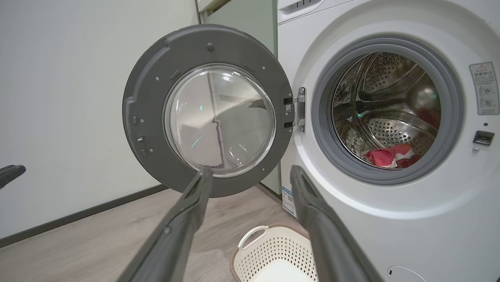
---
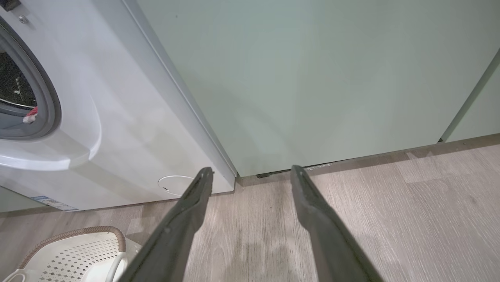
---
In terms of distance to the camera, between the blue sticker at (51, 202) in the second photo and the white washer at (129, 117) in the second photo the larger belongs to the blue sticker.
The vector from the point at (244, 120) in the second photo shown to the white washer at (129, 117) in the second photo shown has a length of 17.5 centimeters.
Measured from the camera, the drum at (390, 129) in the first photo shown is 65.9 centimeters away.
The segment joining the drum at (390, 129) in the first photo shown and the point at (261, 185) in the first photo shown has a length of 68.0 centimeters.
